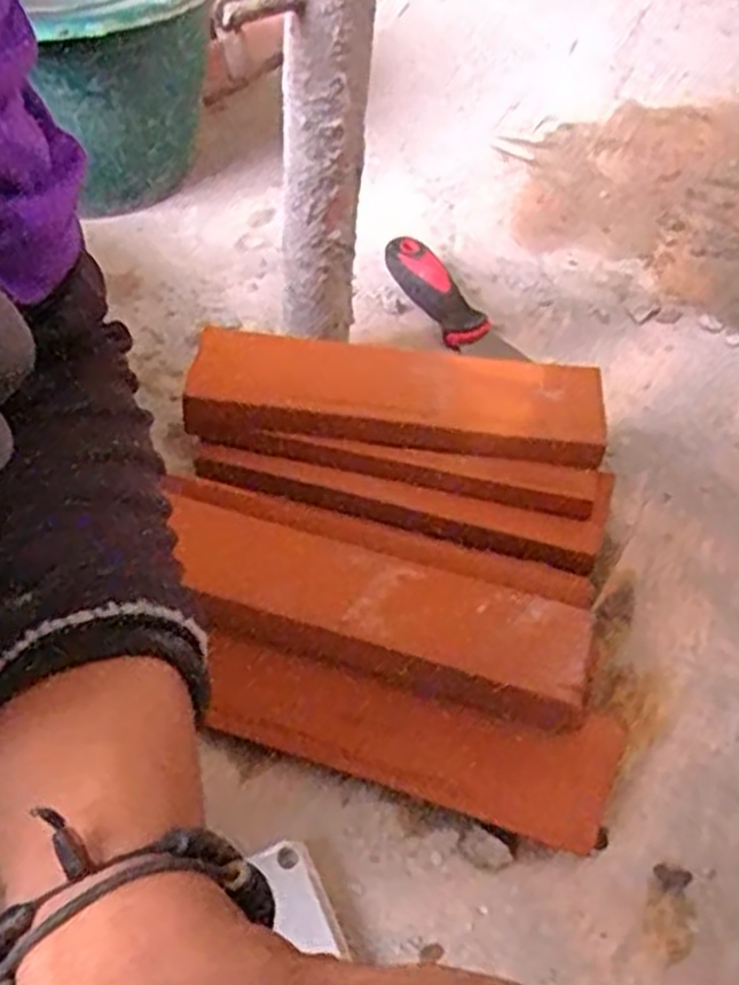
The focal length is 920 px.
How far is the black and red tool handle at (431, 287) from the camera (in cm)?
67.0
